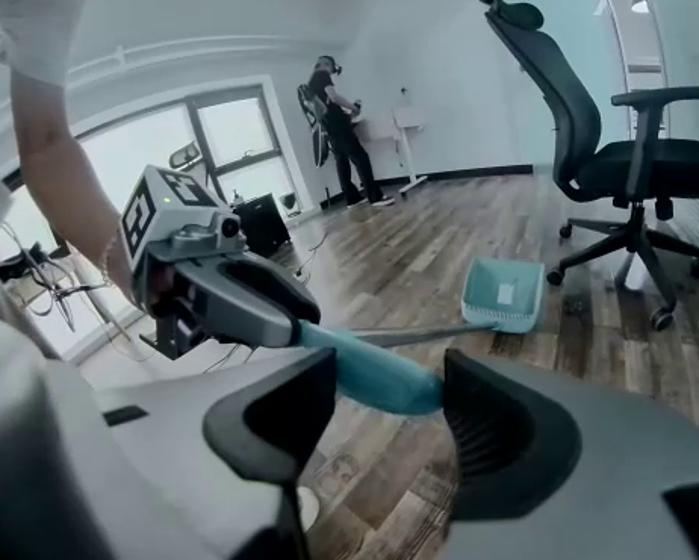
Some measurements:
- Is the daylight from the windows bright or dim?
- The daylight coming through the windows is bright.
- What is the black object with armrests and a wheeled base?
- It is an office chair.
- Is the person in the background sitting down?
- No, the person in the background is standing.
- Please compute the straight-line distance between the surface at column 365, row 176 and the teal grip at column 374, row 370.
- around 2491 mm
